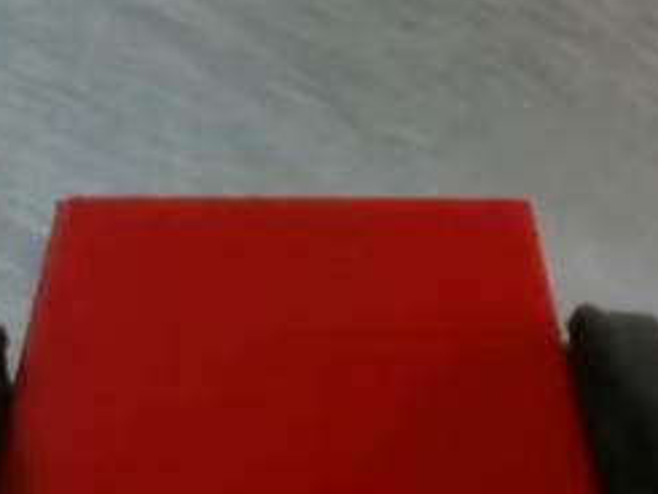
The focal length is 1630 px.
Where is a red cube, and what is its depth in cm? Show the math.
Position in the image: (296, 481)
Opposite edges: (6, 453), (586, 453)
Size in pixels = 586 − 6 = 580 px
Physical size ≈ 3.9 cm
Distance = focal length × physical size ÷ size in pixels = 1630 × 3.9 ÷ 580 = 11.0 cm
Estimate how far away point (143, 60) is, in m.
0.32
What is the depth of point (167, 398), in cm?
11.4
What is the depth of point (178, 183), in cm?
32.3
